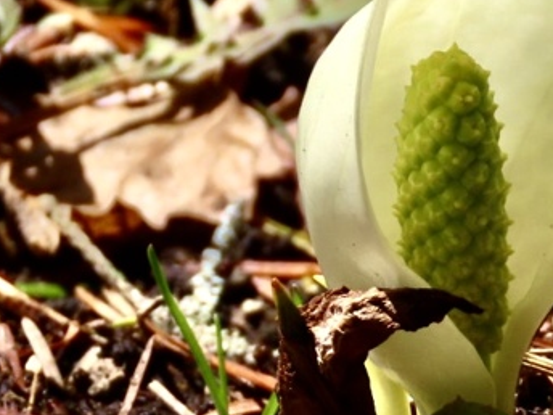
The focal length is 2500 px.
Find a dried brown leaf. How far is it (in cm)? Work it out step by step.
Position in the image: (153, 158)
Edge pixels: (15, 161), (288, 155)
Size in the image = sqrt((288 - 15)^2 + (161 - 155)^2) = 273 px
Real size ≈ 5.6 cm
Depth = focal length * real size / size in the image = 2500 * 5.6 / 273 = 51.3 cm
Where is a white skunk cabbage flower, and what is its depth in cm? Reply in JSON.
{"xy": [483, 76], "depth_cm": 34.3}
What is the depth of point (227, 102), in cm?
52.4
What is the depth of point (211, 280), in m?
0.47
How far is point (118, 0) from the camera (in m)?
0.57
